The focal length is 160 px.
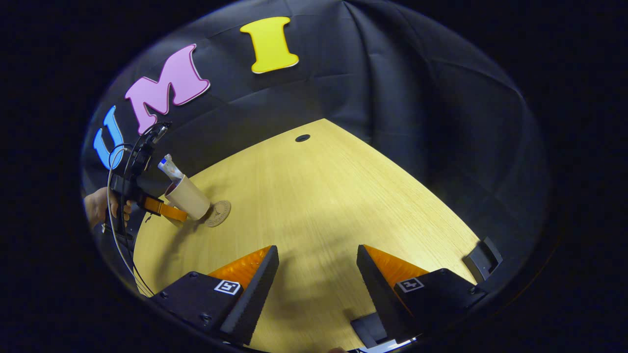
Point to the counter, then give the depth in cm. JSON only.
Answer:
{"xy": [319, 196], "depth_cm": 30.3}

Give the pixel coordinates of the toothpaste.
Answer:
(170, 168)

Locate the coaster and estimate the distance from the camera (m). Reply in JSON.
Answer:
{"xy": [218, 213], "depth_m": 0.335}

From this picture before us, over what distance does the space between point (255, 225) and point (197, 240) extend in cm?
18.3

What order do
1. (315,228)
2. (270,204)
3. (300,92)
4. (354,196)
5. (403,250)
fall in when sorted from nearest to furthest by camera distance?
(403,250) < (315,228) < (354,196) < (270,204) < (300,92)

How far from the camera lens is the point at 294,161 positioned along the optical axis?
16.96 inches

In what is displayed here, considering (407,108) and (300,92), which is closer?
(407,108)

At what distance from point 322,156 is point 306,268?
0.31 meters

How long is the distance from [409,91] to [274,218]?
0.59 meters

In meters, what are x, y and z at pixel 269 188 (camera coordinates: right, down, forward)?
(-0.107, 0.021, 0.365)

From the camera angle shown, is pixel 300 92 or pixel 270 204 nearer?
pixel 270 204

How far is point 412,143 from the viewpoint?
490 mm

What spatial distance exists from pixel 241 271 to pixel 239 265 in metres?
0.01

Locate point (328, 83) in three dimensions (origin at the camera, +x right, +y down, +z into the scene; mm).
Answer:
(55, -438, 511)

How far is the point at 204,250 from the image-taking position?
25.3 cm

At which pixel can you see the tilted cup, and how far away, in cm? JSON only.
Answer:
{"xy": [189, 198], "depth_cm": 26.8}

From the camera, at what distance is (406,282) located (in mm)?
64

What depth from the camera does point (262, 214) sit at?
30.3cm

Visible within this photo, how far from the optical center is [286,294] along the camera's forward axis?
162 millimetres

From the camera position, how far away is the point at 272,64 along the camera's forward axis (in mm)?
394

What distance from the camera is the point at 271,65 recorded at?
1.306 ft
